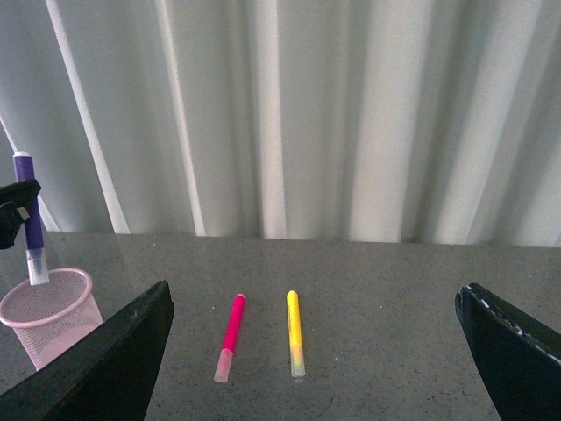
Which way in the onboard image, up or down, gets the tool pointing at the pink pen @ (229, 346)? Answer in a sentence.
Seen from the hand camera, aiming at the pink pen @ (229, 346) calls for a shift down.

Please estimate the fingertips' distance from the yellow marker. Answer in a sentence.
The yellow marker is located 0.369 metres from the end effector's fingertips.

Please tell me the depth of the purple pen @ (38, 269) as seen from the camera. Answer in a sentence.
The camera sees the purple pen @ (38, 269) at a depth of 0.370 metres.

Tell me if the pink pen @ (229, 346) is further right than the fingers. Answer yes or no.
No.

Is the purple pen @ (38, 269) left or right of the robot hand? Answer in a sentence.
The lateral correction needed for the purple pen @ (38, 269) is to the left.

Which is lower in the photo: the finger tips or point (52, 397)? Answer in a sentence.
In the photo, point (52, 397) appears lower than the finger tips.

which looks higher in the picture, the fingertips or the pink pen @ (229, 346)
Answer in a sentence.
The fingertips are higher in the picture.

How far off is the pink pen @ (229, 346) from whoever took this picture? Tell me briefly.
The pink pen @ (229, 346) is at a depth of 0.428 metres.

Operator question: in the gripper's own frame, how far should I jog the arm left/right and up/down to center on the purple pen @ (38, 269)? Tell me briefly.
Go 0.268 metres left and 0.166 metres down.

